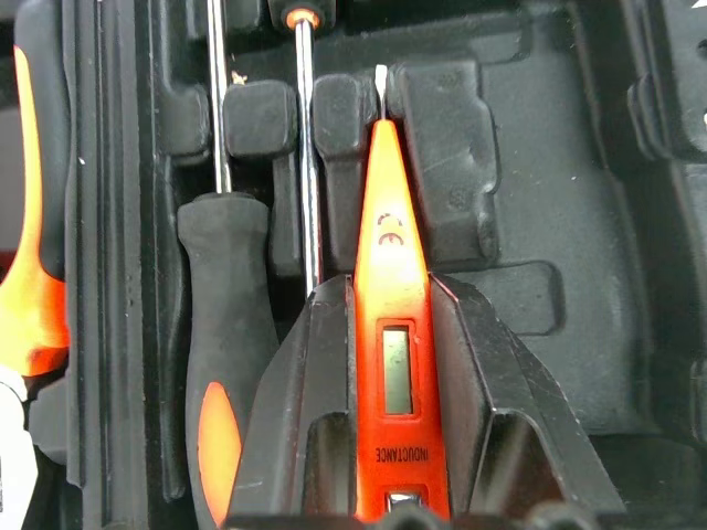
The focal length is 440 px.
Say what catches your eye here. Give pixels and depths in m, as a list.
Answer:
- small all-orange screwdriver [389,332]: 0.088 m

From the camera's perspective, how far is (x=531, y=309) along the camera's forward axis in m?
0.108

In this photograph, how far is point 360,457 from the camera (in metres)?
0.081

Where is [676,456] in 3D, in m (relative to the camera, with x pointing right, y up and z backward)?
(0.073, -0.043, -0.096)

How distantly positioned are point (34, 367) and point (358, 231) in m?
0.088

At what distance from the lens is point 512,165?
0.375 ft

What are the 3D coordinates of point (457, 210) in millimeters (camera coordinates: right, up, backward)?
(23, 12, -95)

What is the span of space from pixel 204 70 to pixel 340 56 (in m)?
0.038

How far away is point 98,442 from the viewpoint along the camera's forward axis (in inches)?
3.89

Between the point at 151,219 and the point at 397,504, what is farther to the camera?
the point at 151,219

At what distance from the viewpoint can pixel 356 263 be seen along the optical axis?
0.102m

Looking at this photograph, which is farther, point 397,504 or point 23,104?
point 23,104

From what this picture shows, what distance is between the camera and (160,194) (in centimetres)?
10.4

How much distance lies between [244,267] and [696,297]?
0.325 ft

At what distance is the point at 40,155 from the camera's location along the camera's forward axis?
109 millimetres

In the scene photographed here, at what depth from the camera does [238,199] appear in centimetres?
10.1

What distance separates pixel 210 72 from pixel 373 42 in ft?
0.153
